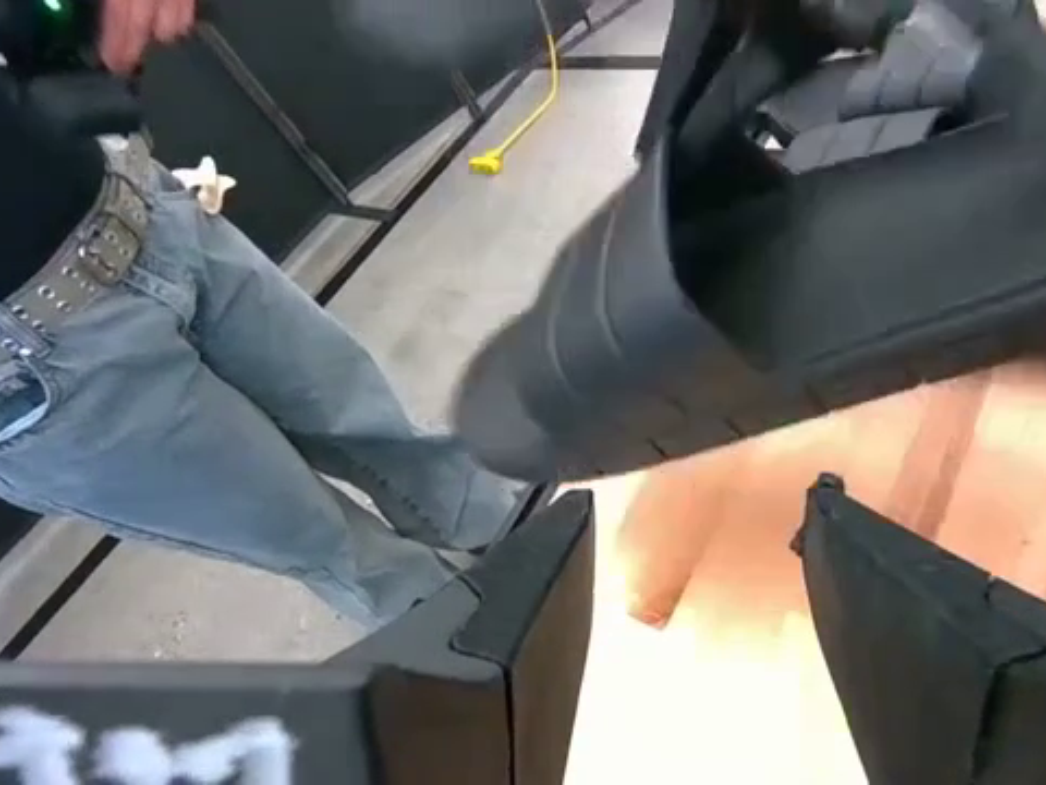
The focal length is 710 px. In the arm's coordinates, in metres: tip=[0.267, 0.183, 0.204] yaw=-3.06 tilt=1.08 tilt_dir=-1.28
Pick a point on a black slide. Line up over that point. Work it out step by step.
Black slide: at (763, 297)
Going straight down, the gripper lands at: (860, 783)
Offset right in the image ≈ 0.009 m, after correcting for the viewing angle (in raw pixels, the point is left of the landing spot)
Offset up in the image ≈ 0.112 m
Image right, in the arm's axes = (cos(yaw), sin(yaw)) = (cos(-3.06), sin(-3.06)) = (-0.997, -0.082)
Image up, in the arm's axes = (-sin(yaw), cos(yaw)) = (0.082, -0.997)
Move = offset right · image right + offset up · image up = 0.009 · (-0.997, -0.082) + 0.112 · (0.082, -0.997) = (0.000, -0.112) m
Target = tip + move = (0.267, 0.183) + (0.000, -0.112) = (0.267, 0.071) m
Distance to move = √(0.000² + (-0.112)²) = 0.112 m
Lined up before moving (within 0.02 m)? 0.112 ≥ 0.02, so no
